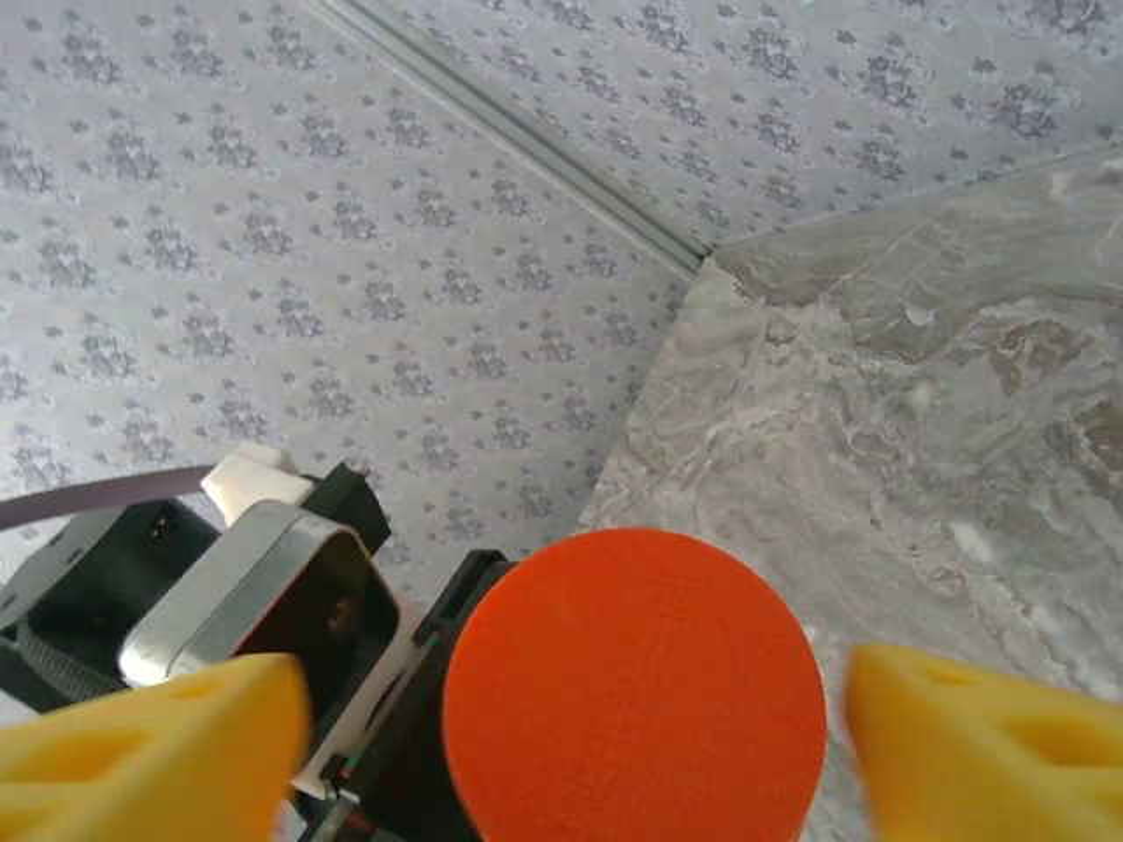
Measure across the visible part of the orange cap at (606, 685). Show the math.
Physical span ≈ 4.9 cm
Edges: (446, 685), (820, 685)
Span in pixels = 820 - 446 = 374 px
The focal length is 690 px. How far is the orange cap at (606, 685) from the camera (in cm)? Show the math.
Distance = focal length × physical span / span in pixels = 690 × 4.9 / 374 = 9.0 cm
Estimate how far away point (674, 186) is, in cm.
74.7
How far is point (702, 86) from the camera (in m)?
0.57
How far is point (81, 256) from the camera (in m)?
0.62
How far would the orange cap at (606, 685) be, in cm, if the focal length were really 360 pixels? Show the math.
Distance = focal length × physical span / span in pixels = 360 × 4.9 / 374 = 4.7 cm
